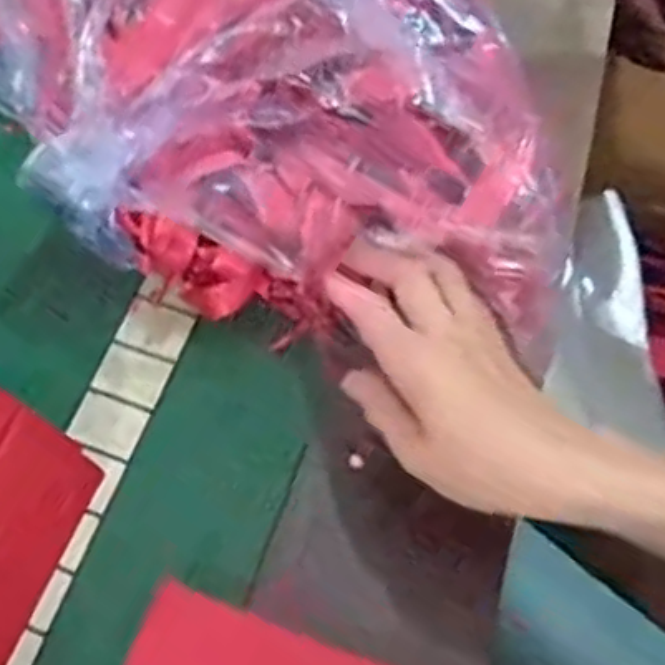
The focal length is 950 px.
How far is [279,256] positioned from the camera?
50.1 cm

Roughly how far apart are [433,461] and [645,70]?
0.457m

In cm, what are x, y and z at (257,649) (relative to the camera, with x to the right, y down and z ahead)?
(-3.6, 14.6, 45.9)

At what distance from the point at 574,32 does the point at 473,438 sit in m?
0.327

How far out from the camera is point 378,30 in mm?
511

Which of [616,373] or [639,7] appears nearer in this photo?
[639,7]

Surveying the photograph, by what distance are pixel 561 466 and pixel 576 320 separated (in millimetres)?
386

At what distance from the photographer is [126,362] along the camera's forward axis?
20.76 inches

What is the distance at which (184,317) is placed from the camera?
1.755 feet

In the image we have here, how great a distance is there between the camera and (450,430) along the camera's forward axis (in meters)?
0.438

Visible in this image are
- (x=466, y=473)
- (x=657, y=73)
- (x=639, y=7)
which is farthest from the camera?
(x=657, y=73)

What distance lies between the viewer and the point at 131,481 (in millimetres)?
496

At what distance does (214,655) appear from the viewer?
0.456 m

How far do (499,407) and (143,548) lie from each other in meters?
0.188

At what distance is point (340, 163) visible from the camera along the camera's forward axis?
52.0cm

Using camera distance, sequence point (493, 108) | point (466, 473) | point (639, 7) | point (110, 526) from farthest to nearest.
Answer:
point (639, 7), point (493, 108), point (110, 526), point (466, 473)

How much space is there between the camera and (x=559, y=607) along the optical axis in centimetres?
57.6

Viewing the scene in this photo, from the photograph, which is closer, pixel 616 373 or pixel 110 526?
pixel 110 526

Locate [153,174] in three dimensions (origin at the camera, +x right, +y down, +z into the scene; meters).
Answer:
(-0.097, -0.085, 0.501)

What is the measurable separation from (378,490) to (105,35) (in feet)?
0.956

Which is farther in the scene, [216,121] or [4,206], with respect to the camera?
[4,206]

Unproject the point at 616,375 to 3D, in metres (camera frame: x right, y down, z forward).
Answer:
(0.224, 0.032, 0.798)

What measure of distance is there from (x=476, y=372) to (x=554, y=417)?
38 mm
